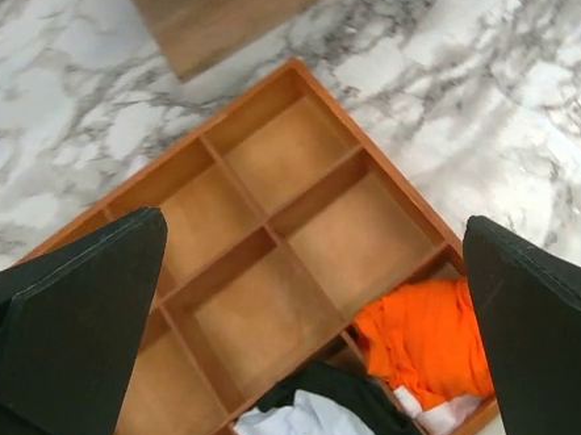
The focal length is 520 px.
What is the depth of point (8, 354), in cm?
7.9
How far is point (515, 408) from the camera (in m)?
0.107
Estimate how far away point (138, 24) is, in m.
0.471
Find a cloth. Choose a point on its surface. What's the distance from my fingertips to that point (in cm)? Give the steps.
Where the fingertips would meet: at (308, 230), depth ~ 14.9 cm
Cloth: at (419, 333), depth ~ 29.6 cm
Ahead = object depth - fingertip depth = 29.6 - 14.9 = 14.7 cm
Right of the fingertips ~ 5.8 cm
Down from the fingertips ~ 7.8 cm
Distance = sqrt(ahead**2 + right**2 + down**2) = sqrt(14.7**2 + 5.8**2 + 7.8**2) = 17.6 cm
